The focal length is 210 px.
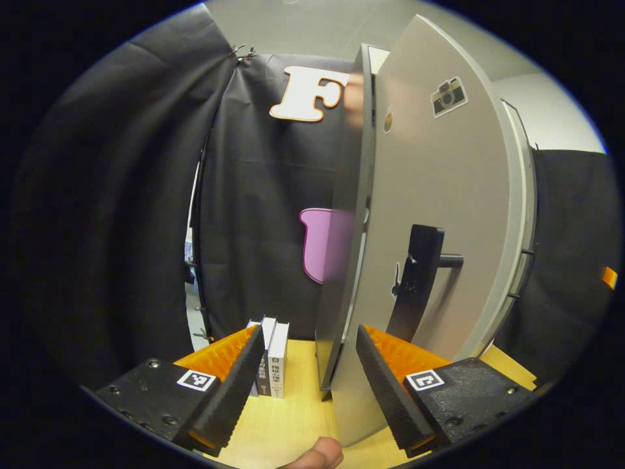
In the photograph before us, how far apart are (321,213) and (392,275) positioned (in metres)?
0.475

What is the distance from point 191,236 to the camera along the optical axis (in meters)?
0.584

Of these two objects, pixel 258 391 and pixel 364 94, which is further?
pixel 258 391

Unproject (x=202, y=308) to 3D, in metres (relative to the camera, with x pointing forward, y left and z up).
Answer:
(0.625, 0.391, -0.297)

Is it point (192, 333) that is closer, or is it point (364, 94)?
point (364, 94)

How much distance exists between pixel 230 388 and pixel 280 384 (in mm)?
496

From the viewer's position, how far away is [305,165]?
632 millimetres

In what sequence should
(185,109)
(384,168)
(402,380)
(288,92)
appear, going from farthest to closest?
(288,92), (185,109), (384,168), (402,380)

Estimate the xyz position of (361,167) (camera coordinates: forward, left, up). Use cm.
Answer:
(29.1, -7.2, 11.3)

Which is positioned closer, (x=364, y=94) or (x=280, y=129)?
(x=364, y=94)

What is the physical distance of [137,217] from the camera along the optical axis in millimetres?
386

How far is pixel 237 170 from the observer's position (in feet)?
1.980

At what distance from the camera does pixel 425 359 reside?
0.258 ft

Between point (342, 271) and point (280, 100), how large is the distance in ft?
2.144

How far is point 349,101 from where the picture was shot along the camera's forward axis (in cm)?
41.7

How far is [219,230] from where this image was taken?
611 mm

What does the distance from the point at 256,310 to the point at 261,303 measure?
39 millimetres

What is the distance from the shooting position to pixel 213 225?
0.603 m

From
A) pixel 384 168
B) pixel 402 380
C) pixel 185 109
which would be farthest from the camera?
pixel 185 109

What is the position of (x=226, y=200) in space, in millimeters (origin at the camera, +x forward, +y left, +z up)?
(607, 271, 123)

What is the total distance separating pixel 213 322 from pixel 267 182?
0.601 metres

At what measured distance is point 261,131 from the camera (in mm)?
593

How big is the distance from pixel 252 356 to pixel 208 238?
585 mm
